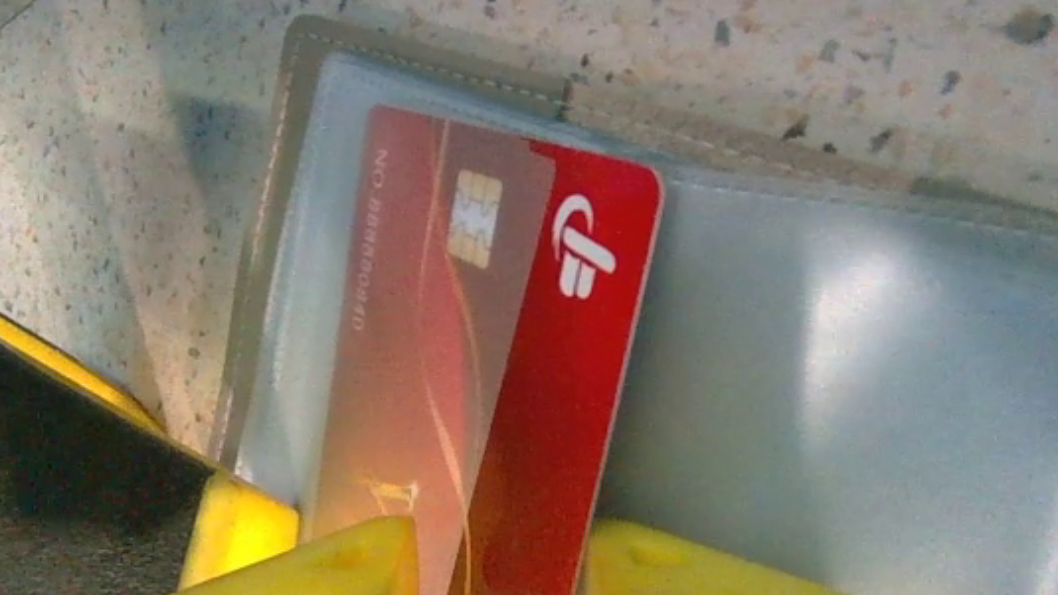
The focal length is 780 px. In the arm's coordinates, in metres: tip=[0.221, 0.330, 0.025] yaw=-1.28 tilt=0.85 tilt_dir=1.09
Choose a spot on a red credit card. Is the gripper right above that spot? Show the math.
Red credit card: at (513, 360)
Spot straight below the gripper: (504, 553)
Error right in the image ≈ 0.002 m
Error up in the image ≈ 0.023 m
Image right, in the arm's axes = (cos(yaw), sin(yaw)) = (cos(-1.28), sin(-1.28)) = (0.287, -0.958)
Image up, in the arm's axes = (-sin(yaw), cos(yaw)) = (0.958, 0.287)
Move = error right × image right + error up × image up = 0.002 × (0.287, -0.958) + 0.023 × (0.958, 0.287) = (0.023, 0.005) m
New position = tip + move = (0.221, 0.330) + (0.023, 0.005) = (0.244, 0.335) m
Length of the move = √(0.023² + 0.005²) = 0.024 m
Lined up (within 0.02 m)? 0.024 ≥ 0.02, so no
